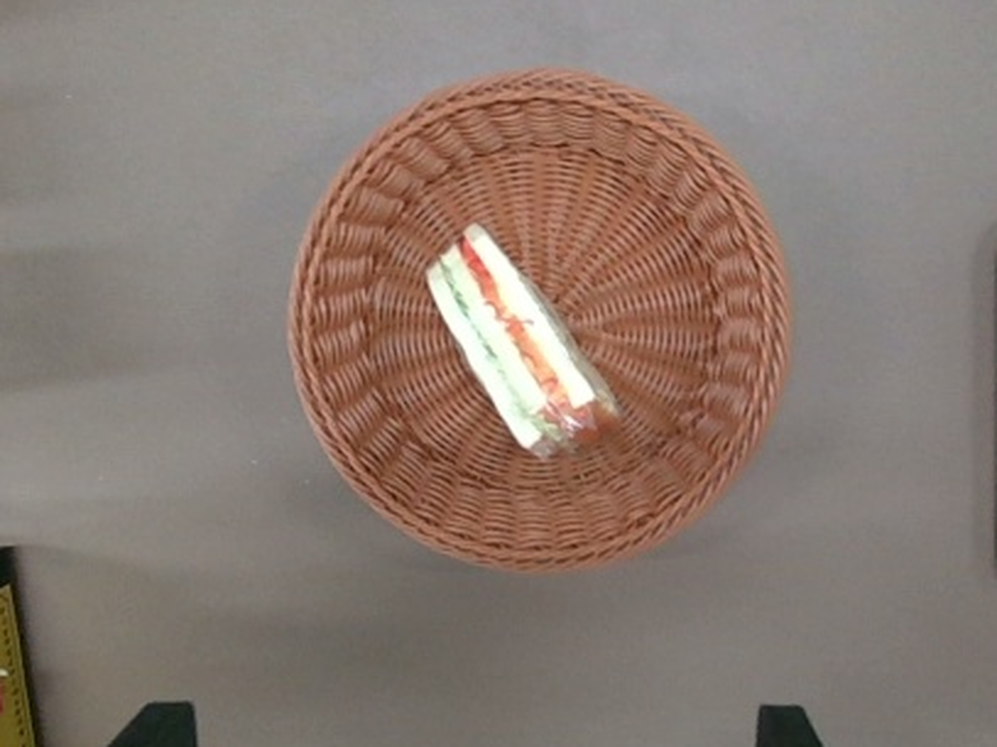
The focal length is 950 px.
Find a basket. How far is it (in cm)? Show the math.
Pixel: (606, 192)
Endpoints: (538, 69), (538, 569)
Size in pixels = 569 - 69 = 500 px
Physical size ~ 29.4 cm
Depth = focal length * physical size / size in pixels = 950 * 29.4 / 500 = 55.9 cm
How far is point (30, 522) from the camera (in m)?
0.638
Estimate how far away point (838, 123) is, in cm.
59.1
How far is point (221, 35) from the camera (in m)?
0.583
